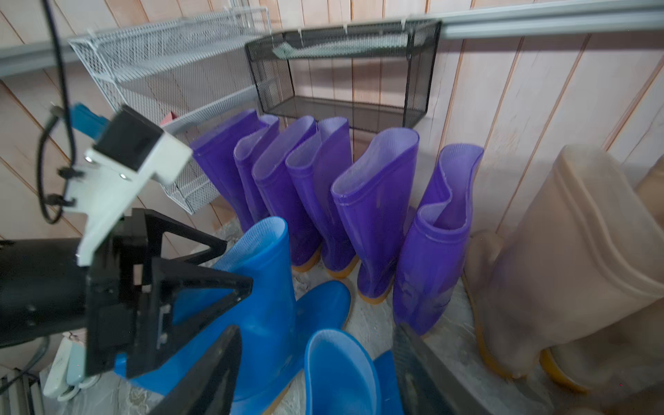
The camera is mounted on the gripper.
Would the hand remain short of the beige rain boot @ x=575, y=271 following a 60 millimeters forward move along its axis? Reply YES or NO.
YES
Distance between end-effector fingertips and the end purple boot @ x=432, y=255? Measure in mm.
178 millimeters
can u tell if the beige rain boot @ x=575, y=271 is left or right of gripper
Right
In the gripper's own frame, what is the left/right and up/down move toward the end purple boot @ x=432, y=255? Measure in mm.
Right: 113 millimeters, down: 59 millimeters
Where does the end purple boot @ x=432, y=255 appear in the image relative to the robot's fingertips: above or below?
Above
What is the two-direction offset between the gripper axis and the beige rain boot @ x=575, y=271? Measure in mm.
Right: 239 millimeters, down: 61 millimeters
